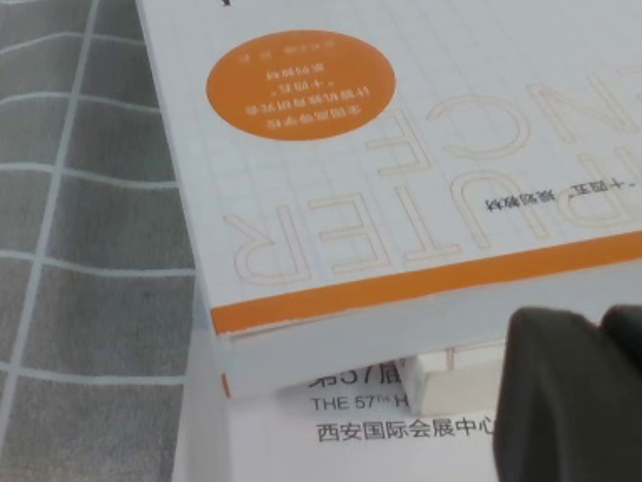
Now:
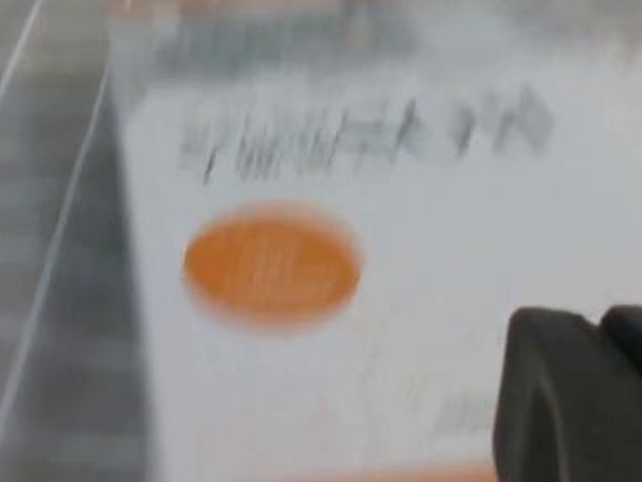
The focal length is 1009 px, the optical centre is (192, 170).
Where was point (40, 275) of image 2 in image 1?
[65, 119]
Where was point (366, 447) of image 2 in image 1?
[405, 247]
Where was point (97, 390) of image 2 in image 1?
[131, 224]
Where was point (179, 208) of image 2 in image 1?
[202, 35]
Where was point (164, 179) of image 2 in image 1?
[184, 9]
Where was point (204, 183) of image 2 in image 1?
[226, 10]
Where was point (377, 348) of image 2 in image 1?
[411, 155]
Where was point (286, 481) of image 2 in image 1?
[326, 282]
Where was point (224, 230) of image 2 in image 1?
[249, 53]
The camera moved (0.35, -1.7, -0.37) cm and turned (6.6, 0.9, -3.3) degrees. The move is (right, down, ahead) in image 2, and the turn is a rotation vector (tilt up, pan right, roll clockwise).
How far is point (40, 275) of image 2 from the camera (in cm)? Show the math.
Match in image 1: (65, 119)
Lens distortion: small
Corrected for the turn = (65, 119) rotated by (-6.6, -0.9, 3.3) degrees = (49, 228)
Shift in y = 228 − 275 = -47 px
Pixels from centre = 228 − 170 = 58 px
Depth = (focal length × move down − pixels from centre × move ahead) / shift = (1009 × (-1.7) − 58 × (-0.37)) / (-47) = (-1715.3 − (-21.46)) / (-47) = -1693.84 / (-47) = 36.0 cm
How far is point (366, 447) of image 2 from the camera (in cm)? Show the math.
Match in image 1: (405, 247)
Lens distortion: small
Corrected for the turn = (405, 247) rotated by (-6.6, -0.9, 3.3) degrees = (384, 377)
Shift in y = 377 − 447 = -70 px
Pixels from centre = 377 − 170 = 207 px
Depth = (focal length × move down − pixels from centre × move ahead) / shift = (1009 × (-1.7) − 207 × (-0.37)) / (-70) = (-1715.3 − (-76.59)) / (-70) = -1638.71 / (-70) = 23.4 cm
